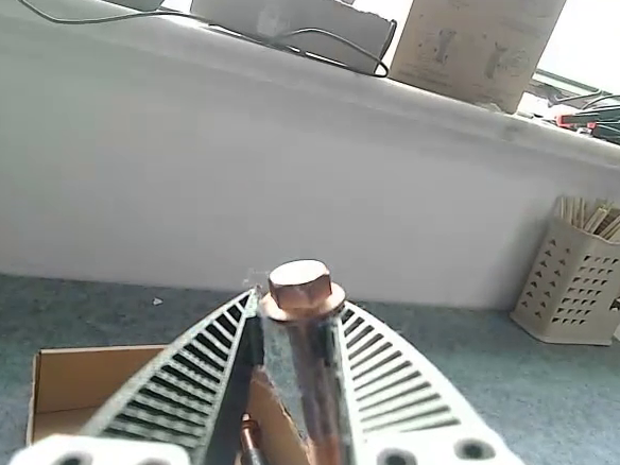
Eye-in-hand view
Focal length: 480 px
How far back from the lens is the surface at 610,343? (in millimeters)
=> Approx. 703 millimeters.
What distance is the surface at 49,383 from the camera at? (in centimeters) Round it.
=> Approx. 32 centimeters.
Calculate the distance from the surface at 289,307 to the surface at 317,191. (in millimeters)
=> Approx. 418 millimeters.
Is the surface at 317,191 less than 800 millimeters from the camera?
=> Yes.
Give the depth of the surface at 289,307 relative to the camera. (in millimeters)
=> Approx. 118 millimeters.
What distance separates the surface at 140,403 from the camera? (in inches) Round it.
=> Approx. 3 inches.
